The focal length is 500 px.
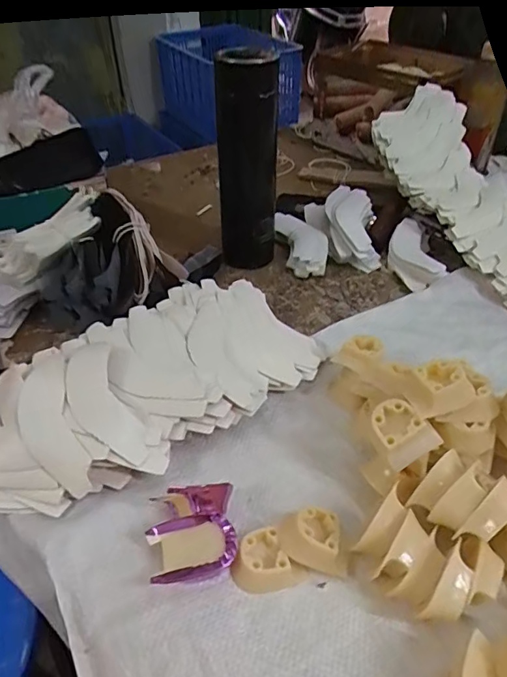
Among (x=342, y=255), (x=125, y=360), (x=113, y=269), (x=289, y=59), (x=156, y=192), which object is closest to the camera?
(x=125, y=360)

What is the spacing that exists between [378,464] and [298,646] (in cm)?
13.0

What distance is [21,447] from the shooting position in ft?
1.154

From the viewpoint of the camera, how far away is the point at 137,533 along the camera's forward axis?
1.101ft

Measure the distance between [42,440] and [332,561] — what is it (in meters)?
0.213

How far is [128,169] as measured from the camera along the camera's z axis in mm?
874

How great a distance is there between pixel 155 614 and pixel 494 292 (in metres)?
0.463

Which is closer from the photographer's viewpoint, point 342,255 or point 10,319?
point 10,319

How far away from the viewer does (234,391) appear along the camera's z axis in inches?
15.54

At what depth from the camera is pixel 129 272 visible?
20.45 inches

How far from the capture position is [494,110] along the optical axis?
2.397 feet

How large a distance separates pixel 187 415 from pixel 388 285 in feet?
1.037

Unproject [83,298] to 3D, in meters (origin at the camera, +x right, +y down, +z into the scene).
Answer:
(-0.166, -0.039, 0.488)

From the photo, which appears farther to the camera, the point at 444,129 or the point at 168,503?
the point at 444,129

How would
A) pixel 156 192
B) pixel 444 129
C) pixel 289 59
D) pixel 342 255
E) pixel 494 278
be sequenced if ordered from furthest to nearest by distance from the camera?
1. pixel 289 59
2. pixel 156 192
3. pixel 444 129
4. pixel 342 255
5. pixel 494 278

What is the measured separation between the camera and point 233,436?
0.401 meters

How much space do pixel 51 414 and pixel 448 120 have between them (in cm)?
62.4

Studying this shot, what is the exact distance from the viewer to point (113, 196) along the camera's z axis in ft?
1.889

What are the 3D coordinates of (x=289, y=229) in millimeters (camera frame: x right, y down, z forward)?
(46, -141, 646)

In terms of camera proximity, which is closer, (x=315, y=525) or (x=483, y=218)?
(x=315, y=525)

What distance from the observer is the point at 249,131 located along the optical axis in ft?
1.824

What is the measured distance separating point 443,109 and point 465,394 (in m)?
0.508

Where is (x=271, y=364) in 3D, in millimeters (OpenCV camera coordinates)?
(16, 23, 437)
